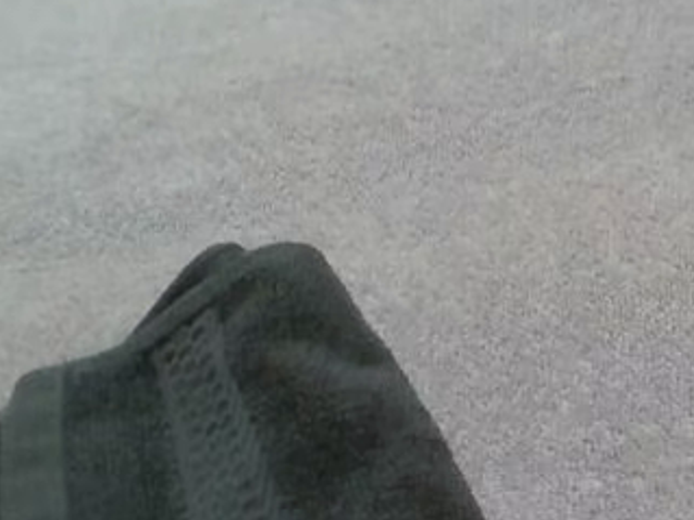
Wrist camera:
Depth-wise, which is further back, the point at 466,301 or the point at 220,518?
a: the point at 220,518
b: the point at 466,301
b
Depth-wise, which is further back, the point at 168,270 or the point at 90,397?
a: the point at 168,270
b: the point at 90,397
a
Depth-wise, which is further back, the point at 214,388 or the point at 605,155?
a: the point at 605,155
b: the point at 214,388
a
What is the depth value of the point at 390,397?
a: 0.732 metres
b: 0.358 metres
b
